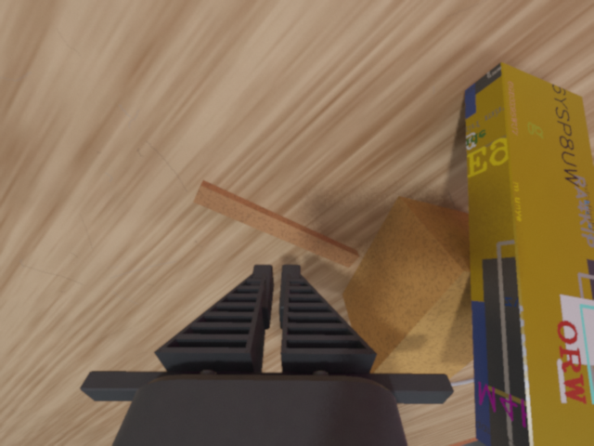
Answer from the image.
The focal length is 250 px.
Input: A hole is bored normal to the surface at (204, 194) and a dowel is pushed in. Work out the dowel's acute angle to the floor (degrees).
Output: approx. 90 degrees
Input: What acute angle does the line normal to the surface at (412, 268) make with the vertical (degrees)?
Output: approx. 90 degrees
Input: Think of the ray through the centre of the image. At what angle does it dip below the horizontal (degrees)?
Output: approx. 56 degrees
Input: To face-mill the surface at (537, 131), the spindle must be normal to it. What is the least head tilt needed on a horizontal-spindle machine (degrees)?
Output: approx. 43 degrees
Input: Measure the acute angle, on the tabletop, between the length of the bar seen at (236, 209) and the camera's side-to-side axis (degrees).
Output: approx. 31 degrees
